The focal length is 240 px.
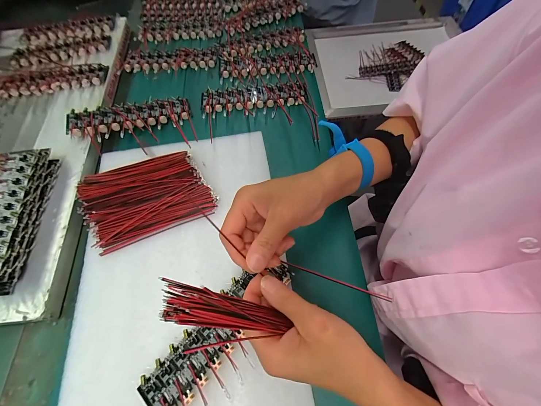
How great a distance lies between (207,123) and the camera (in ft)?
1.170

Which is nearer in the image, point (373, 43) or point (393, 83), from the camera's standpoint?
point (393, 83)

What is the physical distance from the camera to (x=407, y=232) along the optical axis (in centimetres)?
22.4

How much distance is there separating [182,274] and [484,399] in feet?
0.846

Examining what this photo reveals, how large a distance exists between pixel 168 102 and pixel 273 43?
222 millimetres

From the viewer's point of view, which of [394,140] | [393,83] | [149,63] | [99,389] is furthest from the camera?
[393,83]

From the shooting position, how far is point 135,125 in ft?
1.160

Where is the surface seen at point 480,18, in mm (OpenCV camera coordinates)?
(1279, -1122, 1488)

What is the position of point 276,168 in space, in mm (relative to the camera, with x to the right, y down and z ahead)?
(8, -46, 329)

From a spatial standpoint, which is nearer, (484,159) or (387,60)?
(484,159)

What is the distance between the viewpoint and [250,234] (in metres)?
0.210

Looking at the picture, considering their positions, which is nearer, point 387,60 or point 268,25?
point 268,25

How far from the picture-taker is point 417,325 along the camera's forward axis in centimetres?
19.2

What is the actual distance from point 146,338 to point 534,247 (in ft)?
1.026

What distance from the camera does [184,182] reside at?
292 mm

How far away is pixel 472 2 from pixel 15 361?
7.977 feet

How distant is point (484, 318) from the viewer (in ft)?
0.521

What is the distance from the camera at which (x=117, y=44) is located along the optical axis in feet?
1.404

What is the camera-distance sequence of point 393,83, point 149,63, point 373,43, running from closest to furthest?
point 149,63, point 393,83, point 373,43

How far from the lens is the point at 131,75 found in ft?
1.326

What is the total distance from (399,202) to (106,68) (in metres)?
0.475

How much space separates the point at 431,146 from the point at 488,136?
0.047 m

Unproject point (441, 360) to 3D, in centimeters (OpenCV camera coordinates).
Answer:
(12.4, 11.5, 17.8)
